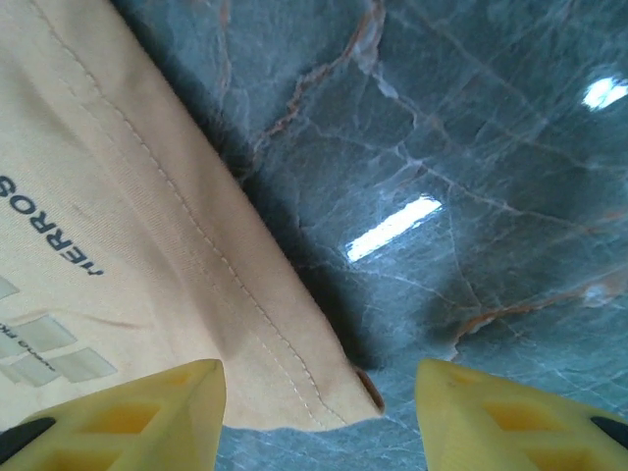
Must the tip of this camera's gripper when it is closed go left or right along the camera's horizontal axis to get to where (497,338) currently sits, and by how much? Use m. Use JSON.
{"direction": "right", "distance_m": 0.043}

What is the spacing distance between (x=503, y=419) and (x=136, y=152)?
88 mm

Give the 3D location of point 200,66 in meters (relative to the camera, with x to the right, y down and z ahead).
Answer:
(-0.022, -0.030, 0.070)

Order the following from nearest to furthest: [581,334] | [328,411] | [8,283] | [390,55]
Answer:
[390,55], [581,334], [328,411], [8,283]

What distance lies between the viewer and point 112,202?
93 mm

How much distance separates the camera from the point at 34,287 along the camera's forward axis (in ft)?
0.431

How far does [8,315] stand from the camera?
15.1cm

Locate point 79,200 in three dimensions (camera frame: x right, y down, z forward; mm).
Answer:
(-60, -8, 97)

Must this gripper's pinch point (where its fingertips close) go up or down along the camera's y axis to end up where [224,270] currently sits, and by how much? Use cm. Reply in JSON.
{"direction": "up", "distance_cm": 2.6}

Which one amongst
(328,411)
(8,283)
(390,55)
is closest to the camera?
(390,55)

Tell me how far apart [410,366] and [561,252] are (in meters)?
0.053

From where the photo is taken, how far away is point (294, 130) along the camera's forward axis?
0.073m

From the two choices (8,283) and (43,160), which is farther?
(8,283)

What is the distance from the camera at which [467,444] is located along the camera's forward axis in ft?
0.208

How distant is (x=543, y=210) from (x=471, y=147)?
0.060ft

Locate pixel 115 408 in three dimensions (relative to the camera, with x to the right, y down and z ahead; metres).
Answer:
(-0.037, 0.032, 0.070)

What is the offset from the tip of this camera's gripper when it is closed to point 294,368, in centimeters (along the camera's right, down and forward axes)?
(-0.6, 0.0, 0.7)

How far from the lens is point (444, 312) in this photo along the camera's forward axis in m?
0.091

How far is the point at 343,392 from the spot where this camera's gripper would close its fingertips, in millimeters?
14

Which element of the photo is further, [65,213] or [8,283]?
[8,283]

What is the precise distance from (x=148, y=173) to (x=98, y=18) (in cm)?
2.8

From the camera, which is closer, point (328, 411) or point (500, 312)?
point (500, 312)

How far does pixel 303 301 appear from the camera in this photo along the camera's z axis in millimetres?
91

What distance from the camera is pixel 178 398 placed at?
7.0cm

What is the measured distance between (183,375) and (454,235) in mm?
64

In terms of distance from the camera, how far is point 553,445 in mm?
57
